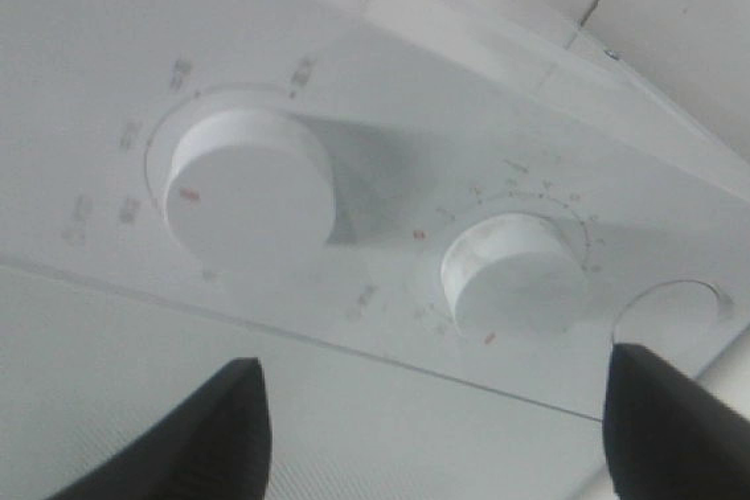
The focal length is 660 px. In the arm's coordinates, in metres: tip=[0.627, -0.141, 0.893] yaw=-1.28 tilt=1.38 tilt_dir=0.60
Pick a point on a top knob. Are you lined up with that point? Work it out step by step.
Top knob: pixel (250, 192)
Going straight down, the gripper lands: below the picture
Error right in the picture ≈ -0.010 m
Error up in the picture ≈ 0.045 m
Picture right, in the arm's axes = (cos(yaw), sin(yaw)) = (cos(-1.28), sin(-1.28)) = (0.287, -0.958)
Picture up, in the arm's axes = (-sin(yaw), cos(yaw)) = (0.958, 0.287)
Move = error right × picture right + error up × picture up = -0.010 × (0.287, -0.958) + 0.045 × (0.958, 0.287) = (0.040, 0.022) m
Goal = tip + move = (0.627, -0.141) + (0.040, 0.022) = (0.667, -0.119) m
Length of the move = √(0.040² + 0.022²) = 0.046 m
Lined up (within 0.02 m)? 0.046 ≥ 0.02, so no
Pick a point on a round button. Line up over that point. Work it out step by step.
Round button: pixel (675, 318)
Going straight down, the gripper lands: below the picture
Error right in the picture ≈ -0.001 m
Error up in the picture ≈ 0.064 m
Picture right, in the arm's axes = (cos(yaw), sin(yaw)) = (cos(-1.28), sin(-1.28)) = (0.287, -0.958)
Picture up, in the arm's axes = (-sin(yaw), cos(yaw)) = (0.958, 0.287)
Move = error right × picture right + error up × picture up = -0.001 × (0.287, -0.958) + 0.064 × (0.958, 0.287) = (0.061, 0.019) m
Goal = tip + move = (0.627, -0.141) + (0.061, 0.019) = (0.688, -0.122) m
Length of the move = √(0.061² + 0.019²) = 0.064 m
Lined up already (within 0.02 m)? 0.064 ≥ 0.02, so no
